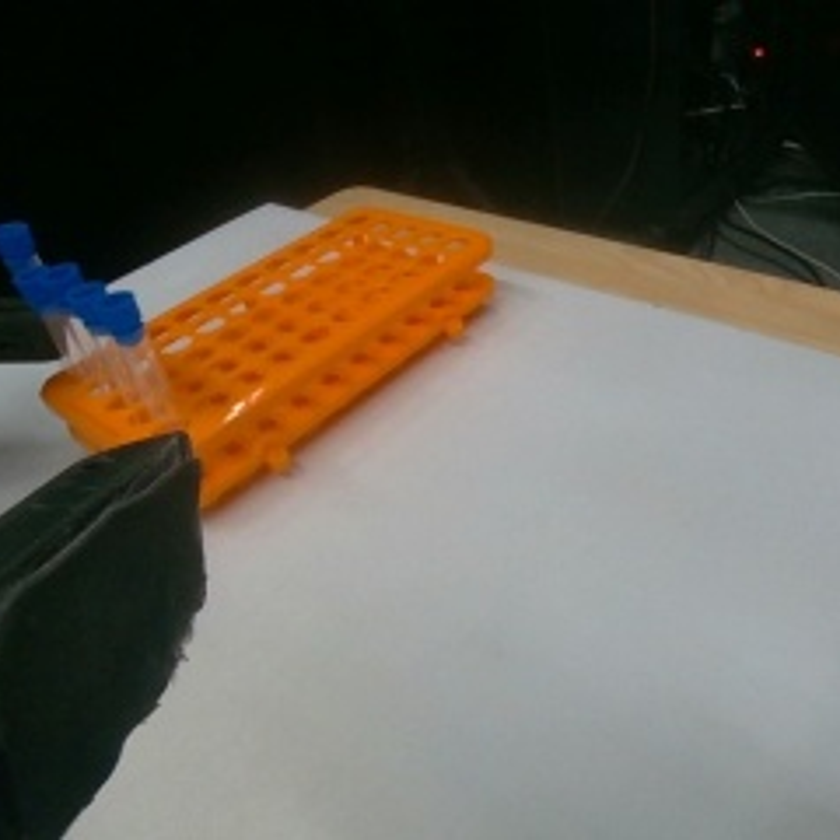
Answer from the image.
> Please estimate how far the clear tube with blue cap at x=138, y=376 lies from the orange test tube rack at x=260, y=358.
About 6.8 cm
